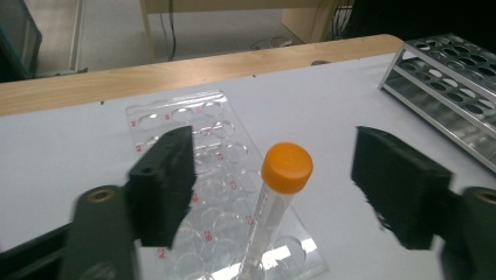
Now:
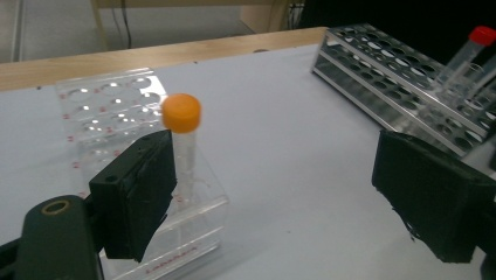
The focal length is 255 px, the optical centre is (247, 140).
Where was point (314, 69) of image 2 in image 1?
[384, 85]
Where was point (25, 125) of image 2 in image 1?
[90, 143]
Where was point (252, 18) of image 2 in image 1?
[294, 21]
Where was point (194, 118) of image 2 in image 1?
[305, 176]
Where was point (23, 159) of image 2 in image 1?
[89, 181]
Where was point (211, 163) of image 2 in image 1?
hidden
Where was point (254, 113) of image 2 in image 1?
[321, 137]
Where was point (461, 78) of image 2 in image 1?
out of view
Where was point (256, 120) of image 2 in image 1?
[324, 145]
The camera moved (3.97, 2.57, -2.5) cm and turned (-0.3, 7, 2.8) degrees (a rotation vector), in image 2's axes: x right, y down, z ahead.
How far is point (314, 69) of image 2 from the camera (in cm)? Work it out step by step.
Same point in image 1: (384, 85)
Lens distortion: small
With the camera's turn undone = (384, 85) rotated by (0.3, -7, -2.8) degrees = (344, 81)
Disparity in x = 344 - 314 = 30 px
Pixels from centre = 344 - 247 = 97 px
Depth = (focal length × move right - pixels from centre × move ahead) / disparity = (255 × 3.97 - 97 × (-2.5)) / 30 = (1012.35 - (-242.5)) / 30 = 1254.85 / 30 = 41.8 cm
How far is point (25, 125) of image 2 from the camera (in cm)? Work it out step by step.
Same point in image 1: (90, 143)
Lens distortion: small
With the camera's turn undone = (90, 143) rotated by (0.3, -7, -2.8) degrees = (44, 151)
Disparity in y = 151 - 125 = 26 px
Pixels from centre = 151 - 140 = 11 px
Depth = (focal length × move down - pixels from centre × move ahead) / disparity = (255 × 2.57 - 11 × (-2.5)) / 26 = (655.35 - (-27.5)) / 26 = 682.85 / 26 = 26.3 cm
